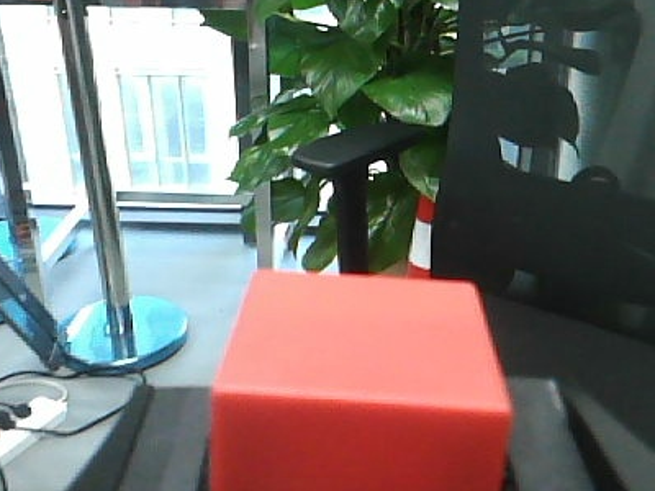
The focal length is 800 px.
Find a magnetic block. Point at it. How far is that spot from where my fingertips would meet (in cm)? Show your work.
Where the fingertips would meet: at (343, 412), depth ~ 12.0 cm
Magnetic block: at (359, 455), depth ~ 8.3 cm
Ahead = object depth - fingertip depth = 8.3 - 12.0 = -3.7 cm
Right of the fingertips ~ 0.2 cm
Down from the fingertips ~ -0.5 cm
Straight-line distance = sqrt(ahead**2 + right**2 + down**2) = sqrt((-3.7)**2 + 0.2**2 + (-0.5)**2) = 3.7 cm
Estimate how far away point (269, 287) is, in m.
0.102
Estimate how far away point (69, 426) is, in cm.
165.7
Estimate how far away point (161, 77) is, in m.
2.376
